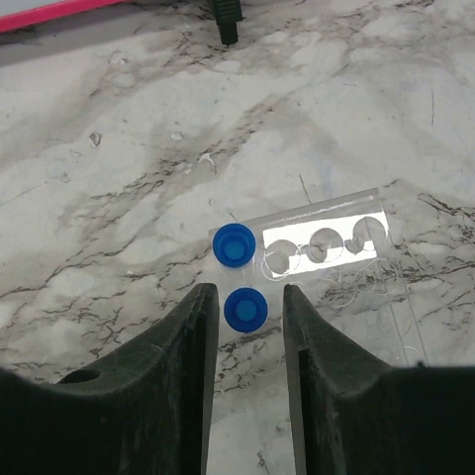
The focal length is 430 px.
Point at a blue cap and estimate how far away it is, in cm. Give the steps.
Position in the image: (245, 306)
Endpoints: (245, 288), (245, 332)
Apparent span = 332 − 288 = 44 px
Actual span ≈ 1.3 cm
Distance = focal length × actual span ÷ apparent span = 430 × 1.3 ÷ 44 = 12.7 cm
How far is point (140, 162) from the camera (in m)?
0.217
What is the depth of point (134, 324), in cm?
20.6
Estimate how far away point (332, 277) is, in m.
0.212
